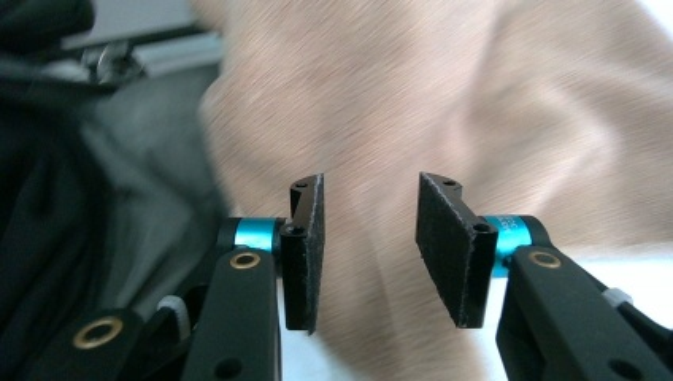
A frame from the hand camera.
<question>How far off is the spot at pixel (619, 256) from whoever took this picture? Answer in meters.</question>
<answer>~0.163 meters.</answer>
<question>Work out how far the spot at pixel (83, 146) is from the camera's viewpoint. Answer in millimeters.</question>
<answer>~295 millimeters.</answer>
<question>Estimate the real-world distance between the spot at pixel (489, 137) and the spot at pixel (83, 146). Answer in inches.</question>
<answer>~12.6 inches.</answer>
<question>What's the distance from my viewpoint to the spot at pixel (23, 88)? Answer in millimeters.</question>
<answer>~317 millimeters.</answer>
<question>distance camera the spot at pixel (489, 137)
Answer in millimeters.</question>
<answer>~190 millimeters.</answer>
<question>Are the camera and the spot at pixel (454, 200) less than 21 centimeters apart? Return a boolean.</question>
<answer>True</answer>
